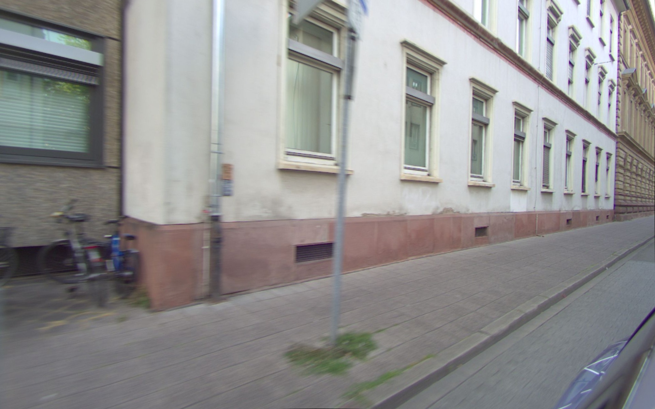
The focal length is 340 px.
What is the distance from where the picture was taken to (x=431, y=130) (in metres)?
7.92

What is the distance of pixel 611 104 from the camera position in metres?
20.8

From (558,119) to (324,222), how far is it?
12.9 metres

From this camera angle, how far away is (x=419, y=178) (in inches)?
284

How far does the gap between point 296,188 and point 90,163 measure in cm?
310

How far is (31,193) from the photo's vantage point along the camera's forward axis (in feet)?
15.3

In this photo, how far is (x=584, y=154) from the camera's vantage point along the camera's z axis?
55.2ft

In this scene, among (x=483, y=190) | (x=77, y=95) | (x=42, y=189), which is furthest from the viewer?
(x=483, y=190)

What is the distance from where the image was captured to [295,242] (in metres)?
5.13

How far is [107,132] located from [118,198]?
999 mm

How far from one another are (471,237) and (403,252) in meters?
3.00

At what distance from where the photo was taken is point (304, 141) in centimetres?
634

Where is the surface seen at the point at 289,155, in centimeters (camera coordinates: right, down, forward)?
(-52, -68, 534)

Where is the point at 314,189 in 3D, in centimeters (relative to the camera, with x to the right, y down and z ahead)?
(-15, -17, 545)

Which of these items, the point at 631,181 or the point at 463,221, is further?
the point at 631,181

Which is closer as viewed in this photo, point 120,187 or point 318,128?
point 120,187

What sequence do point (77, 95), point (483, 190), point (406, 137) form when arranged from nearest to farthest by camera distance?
point (77, 95)
point (406, 137)
point (483, 190)

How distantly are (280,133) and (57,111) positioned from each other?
3.33 m

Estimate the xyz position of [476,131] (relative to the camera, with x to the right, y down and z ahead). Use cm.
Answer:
(462, -201, 1021)

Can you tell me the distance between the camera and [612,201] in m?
21.8

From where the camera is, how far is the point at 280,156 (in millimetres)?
5003

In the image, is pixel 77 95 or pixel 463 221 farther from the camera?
pixel 463 221

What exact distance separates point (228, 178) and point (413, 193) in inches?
166
